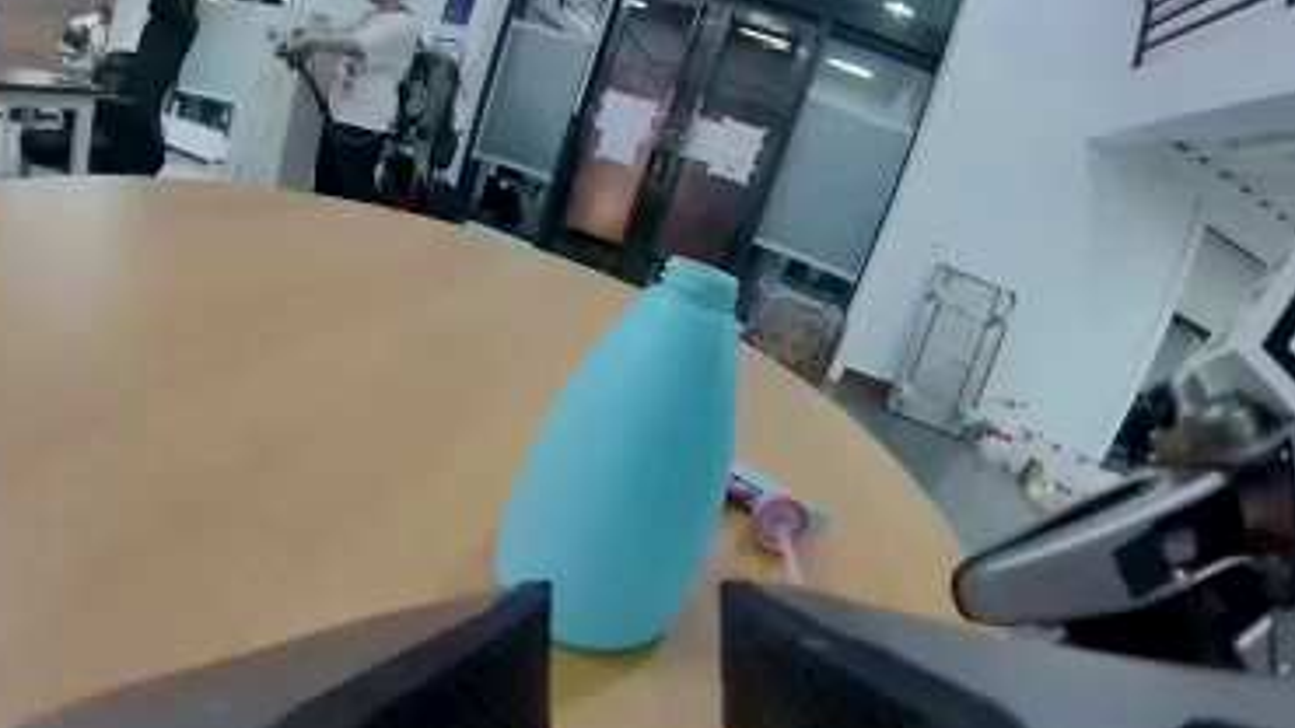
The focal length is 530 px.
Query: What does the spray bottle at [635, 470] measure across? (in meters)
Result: 0.076 meters
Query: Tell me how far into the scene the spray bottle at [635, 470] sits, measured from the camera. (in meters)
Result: 0.195 meters
